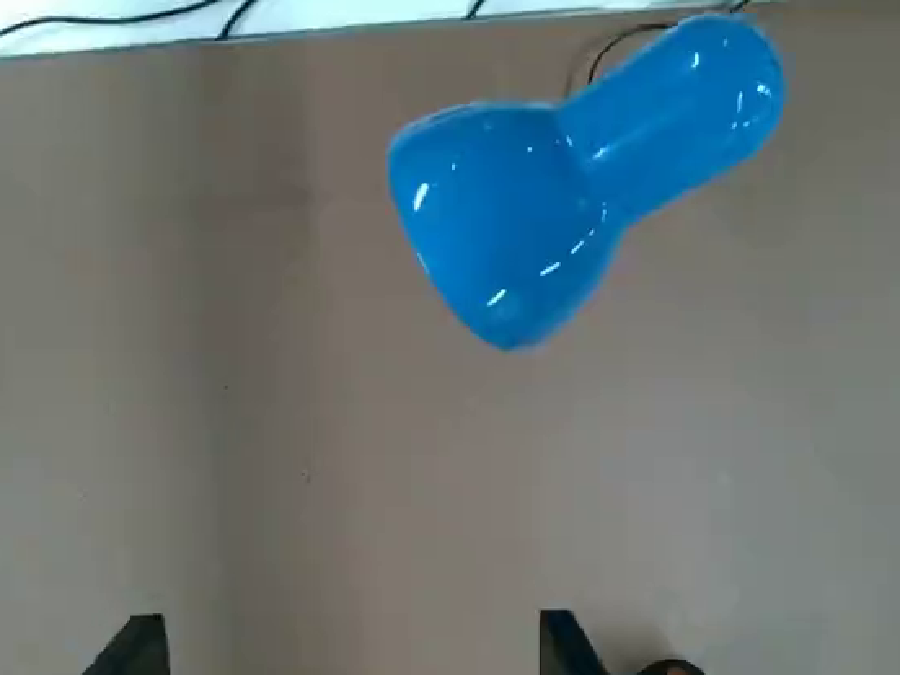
Left or right of the claw is the blue lamp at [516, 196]?
Answer:
Right
How far ahead of the fingertips, along the approach axis, is the blue lamp (centimetres)?
Answer:
Approximately 8.6 centimeters
